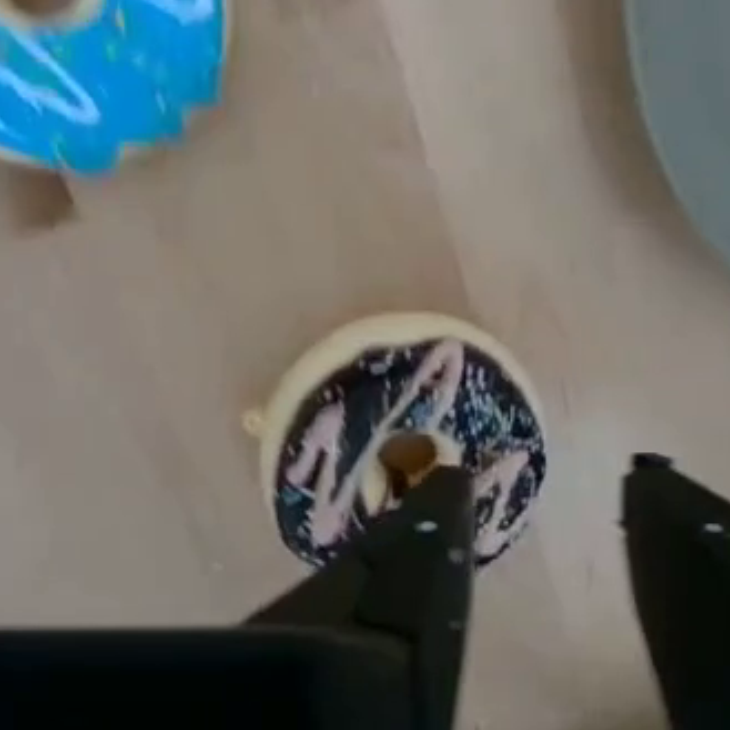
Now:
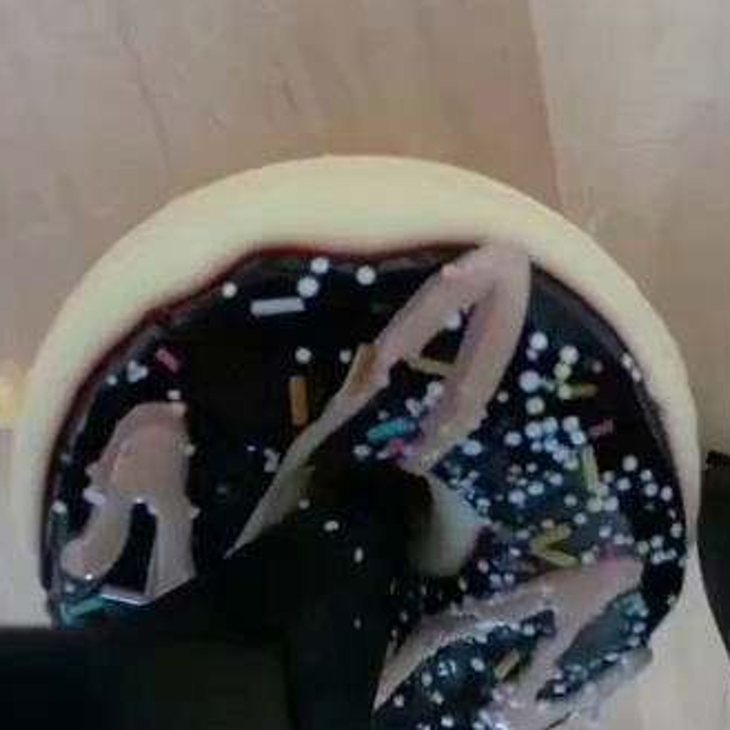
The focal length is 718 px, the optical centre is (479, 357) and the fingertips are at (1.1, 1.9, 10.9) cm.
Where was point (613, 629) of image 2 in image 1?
[523, 486]
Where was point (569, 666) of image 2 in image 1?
[508, 509]
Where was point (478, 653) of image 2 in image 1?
[475, 511]
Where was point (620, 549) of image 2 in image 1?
[518, 446]
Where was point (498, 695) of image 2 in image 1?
[481, 531]
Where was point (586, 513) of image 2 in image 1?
[501, 432]
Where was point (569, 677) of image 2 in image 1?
[509, 515]
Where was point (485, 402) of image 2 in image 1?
[454, 394]
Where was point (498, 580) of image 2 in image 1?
[475, 469]
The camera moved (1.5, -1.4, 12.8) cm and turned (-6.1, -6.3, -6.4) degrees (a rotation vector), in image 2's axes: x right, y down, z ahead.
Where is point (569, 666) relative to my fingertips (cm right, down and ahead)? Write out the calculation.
Match in image 1: (508, 509)
Lens distortion: small
With the camera's turn undone = (508, 509) rotated by (6.1, 6.3, 6.4) degrees = (574, 438)
Disparity in y = 438 - 666 = -228 px
Pixels from centre = 438 - 357 = 81 px
Depth = (focal length × move down - pixels from centre × move ahead) / disparity = (718 × (-1.4) - 81 × 12.8) / (-228) = (-1005.2 - 1036.8) / (-228) = -2042 / (-228) = 9.0 cm
Right of the camera = (x - centre x) × depth / focal length = (569 - 479) × 9.0 / 718 = 1.1 cm
Down from the camera = (y - centre y) × depth / focal length = (666 - 357) × 9.0 / 718 = 3.9 cm
From the fingertips = (right, down, depth) - fingertips = (1.1, 3.9, 9.0) - (1.1, 1.9, 10.9) = (0.0, 2.0, -1.9) cm
Is that point where the fingertips would close? maybe
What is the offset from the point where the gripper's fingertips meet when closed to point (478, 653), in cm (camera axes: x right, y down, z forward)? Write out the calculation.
Match in image 1: (475, 511)
Lens distortion: small
With the camera's turn undone = (475, 511) rotated by (6.1, 6.3, 6.4) degrees = (541, 436)
Disparity in y = 436 - 653 = -217 px
Pixels from centre = 436 - 357 = 79 px
Depth = (focal length × move down - pixels from centre × move ahead) / disparity = (718 × (-1.4) - 79 × 12.8) / (-217) = (-1005.2 - 1011.2) / (-217) = -2016.4 / (-217) = 9.3 cm
Right of the camera = (x - centre x) × depth / focal length = (478 - 479) × 9.3 / 718 = 0.0 cm
Down from the camera = (y - centre y) × depth / focal length = (653 - 357) × 9.3 / 718 = 3.8 cm
From the fingertips = (right, down, depth) - fingertips = (0.0, 3.8, 9.3) - (1.1, 1.9, 10.9) = (-1.1, 1.9, -1.6) cm
Is that point where the fingertips would close? maybe
